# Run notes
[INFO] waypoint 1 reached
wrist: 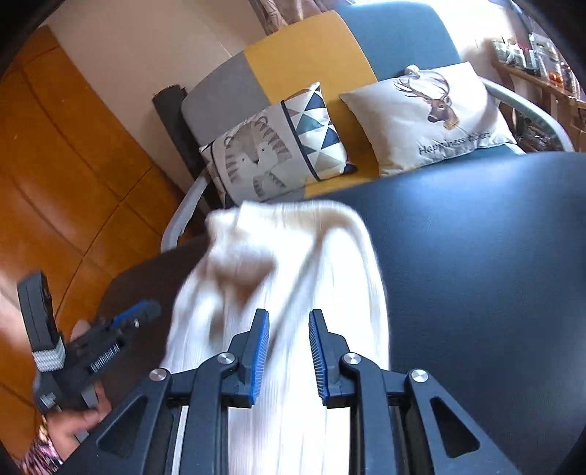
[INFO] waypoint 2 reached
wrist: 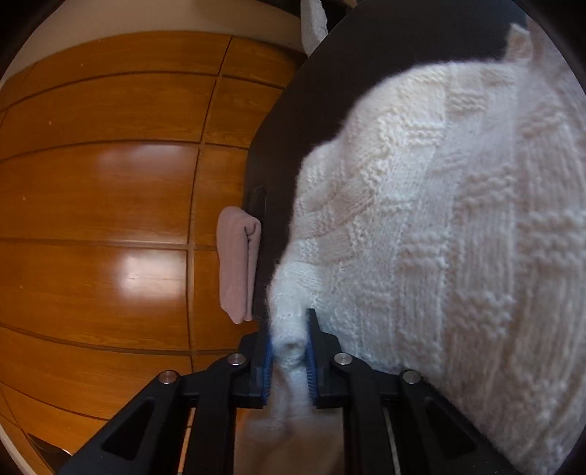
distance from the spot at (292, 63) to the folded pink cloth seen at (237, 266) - 111.0 cm
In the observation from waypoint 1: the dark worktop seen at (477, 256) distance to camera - 16.8 cm
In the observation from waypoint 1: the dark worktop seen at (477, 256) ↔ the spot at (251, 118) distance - 75.9 cm
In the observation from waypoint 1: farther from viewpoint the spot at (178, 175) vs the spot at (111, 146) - the spot at (178, 175)
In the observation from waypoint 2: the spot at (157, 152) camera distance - 66.0 cm
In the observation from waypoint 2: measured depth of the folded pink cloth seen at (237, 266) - 51.7 cm
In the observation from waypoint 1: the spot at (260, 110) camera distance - 68.5 cm
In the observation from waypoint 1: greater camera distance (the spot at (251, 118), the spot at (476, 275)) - the spot at (251, 118)
